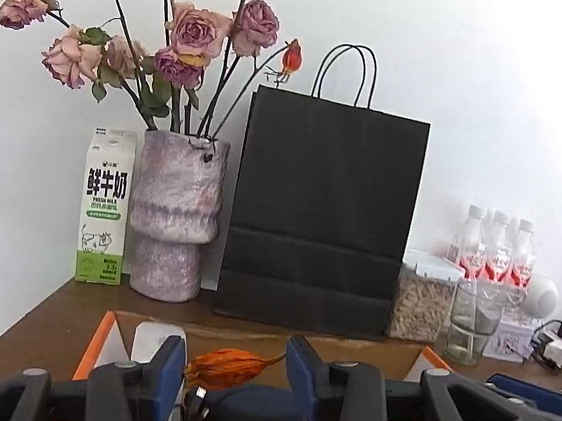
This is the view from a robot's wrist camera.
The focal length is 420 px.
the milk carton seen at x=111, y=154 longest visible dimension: 23.2 centimetres
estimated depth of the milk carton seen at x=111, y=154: 58.8 centimetres
